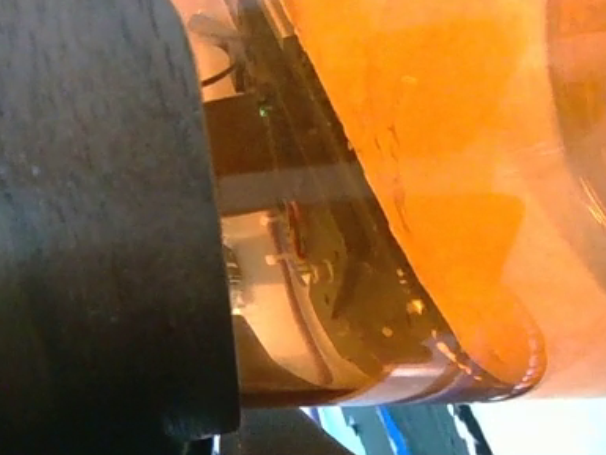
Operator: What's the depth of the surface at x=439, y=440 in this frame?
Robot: about 9.1 in
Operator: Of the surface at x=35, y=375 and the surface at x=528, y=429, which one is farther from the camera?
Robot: the surface at x=528, y=429
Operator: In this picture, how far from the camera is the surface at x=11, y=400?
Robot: about 3.4 in
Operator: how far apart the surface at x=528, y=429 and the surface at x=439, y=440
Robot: about 2.4 in
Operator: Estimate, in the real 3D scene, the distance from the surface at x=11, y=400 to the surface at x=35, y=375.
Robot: about 0.2 in
